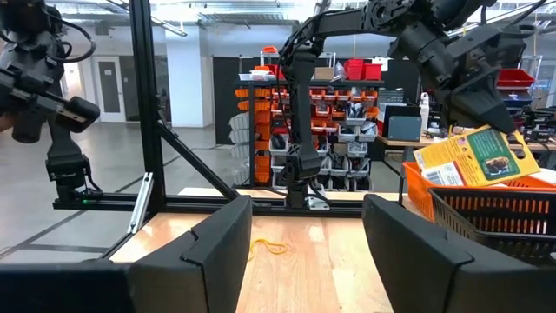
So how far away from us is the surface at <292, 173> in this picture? 69.6 cm
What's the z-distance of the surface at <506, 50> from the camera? 34.8 cm
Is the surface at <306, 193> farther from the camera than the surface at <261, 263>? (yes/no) yes
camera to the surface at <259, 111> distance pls 314.3 cm
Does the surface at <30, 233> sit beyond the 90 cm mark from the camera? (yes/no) yes
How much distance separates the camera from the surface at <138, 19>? 63.3 cm
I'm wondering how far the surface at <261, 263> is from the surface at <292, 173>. 24.4 cm
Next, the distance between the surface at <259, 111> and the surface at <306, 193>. 249.5 cm
